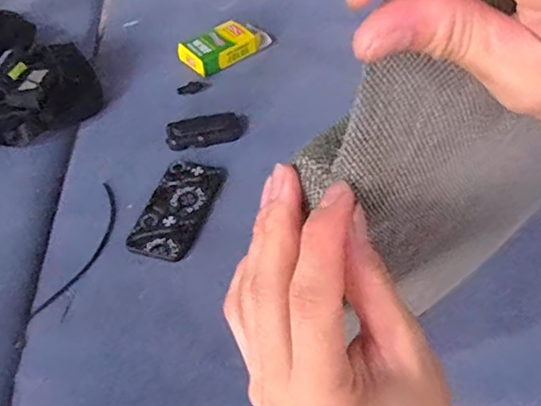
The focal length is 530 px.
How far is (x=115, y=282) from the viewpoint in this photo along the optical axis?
2.173 ft

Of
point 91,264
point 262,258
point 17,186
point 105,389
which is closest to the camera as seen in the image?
point 262,258

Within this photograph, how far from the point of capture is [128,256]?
67.7cm

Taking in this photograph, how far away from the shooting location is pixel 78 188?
0.75m

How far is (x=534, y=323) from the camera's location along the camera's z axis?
0.62 meters

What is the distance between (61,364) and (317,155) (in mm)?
495

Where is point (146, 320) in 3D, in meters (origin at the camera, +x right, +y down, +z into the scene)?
(-0.150, 0.142, 0.636)

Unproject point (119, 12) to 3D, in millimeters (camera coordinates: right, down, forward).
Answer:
(-294, -370, 1038)

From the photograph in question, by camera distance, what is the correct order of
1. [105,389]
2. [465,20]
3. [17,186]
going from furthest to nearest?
[17,186] → [105,389] → [465,20]

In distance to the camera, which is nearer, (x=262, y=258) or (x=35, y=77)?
(x=262, y=258)

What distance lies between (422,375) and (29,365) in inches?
19.92

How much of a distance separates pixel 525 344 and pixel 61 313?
21.47 inches

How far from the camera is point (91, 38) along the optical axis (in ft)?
3.29

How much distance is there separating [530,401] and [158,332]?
42.4 centimetres

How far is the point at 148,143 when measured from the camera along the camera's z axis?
79.9 cm

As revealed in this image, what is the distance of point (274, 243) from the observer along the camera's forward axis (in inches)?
8.89

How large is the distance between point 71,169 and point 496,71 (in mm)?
694

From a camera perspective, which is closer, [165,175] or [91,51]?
[165,175]

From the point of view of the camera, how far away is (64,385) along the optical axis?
585 millimetres

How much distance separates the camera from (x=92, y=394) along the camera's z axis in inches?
22.85

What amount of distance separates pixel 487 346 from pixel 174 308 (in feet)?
1.21

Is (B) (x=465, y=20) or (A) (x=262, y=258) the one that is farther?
(A) (x=262, y=258)

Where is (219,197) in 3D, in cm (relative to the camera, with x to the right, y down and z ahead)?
(-6.9, -0.7, 71.6)
